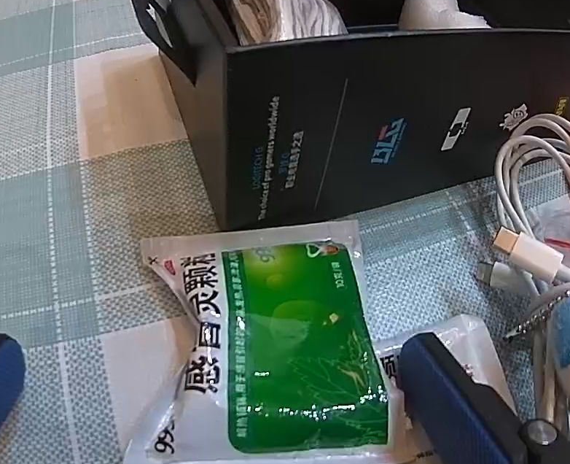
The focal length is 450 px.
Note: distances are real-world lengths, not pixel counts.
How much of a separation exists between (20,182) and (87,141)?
3.3 centimetres

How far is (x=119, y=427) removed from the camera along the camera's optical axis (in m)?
0.109

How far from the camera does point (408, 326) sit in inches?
5.43

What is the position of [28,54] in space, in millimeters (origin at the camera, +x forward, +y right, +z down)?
(199, -136, -96)

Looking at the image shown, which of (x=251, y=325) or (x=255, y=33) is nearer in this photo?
(x=251, y=325)

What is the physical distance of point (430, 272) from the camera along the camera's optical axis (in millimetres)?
150

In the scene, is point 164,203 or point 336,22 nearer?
point 164,203

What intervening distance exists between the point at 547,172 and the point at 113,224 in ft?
0.633

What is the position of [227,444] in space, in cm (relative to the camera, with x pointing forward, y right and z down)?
(9.6, -1.2, 5.0)

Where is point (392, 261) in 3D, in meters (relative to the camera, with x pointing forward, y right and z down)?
(0.151, 0.037, 0.010)

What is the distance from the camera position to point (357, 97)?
11.1 centimetres

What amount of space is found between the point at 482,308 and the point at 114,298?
123 mm

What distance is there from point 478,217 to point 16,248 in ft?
0.569

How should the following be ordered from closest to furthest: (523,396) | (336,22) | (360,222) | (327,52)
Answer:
(327,52) → (523,396) → (360,222) → (336,22)

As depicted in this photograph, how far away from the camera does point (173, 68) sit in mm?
165

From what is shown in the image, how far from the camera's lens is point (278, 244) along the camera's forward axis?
138mm

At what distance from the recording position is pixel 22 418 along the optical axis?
0.342 ft

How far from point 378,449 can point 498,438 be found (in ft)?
0.120

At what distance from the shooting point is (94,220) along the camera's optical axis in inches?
5.74

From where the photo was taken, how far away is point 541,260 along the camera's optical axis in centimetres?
11.9

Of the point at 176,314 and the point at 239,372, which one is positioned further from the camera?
the point at 176,314

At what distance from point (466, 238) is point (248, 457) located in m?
0.112

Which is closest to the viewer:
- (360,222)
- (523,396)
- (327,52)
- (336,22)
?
(327,52)
